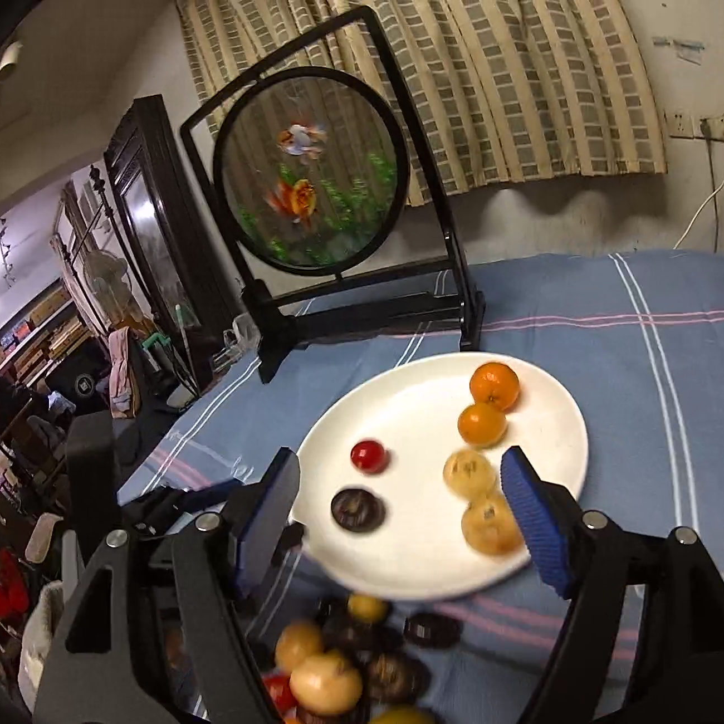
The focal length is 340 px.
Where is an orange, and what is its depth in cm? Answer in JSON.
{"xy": [494, 383], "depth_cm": 29.1}
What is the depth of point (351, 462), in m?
0.295
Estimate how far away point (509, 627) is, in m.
0.158
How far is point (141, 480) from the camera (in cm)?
39.2
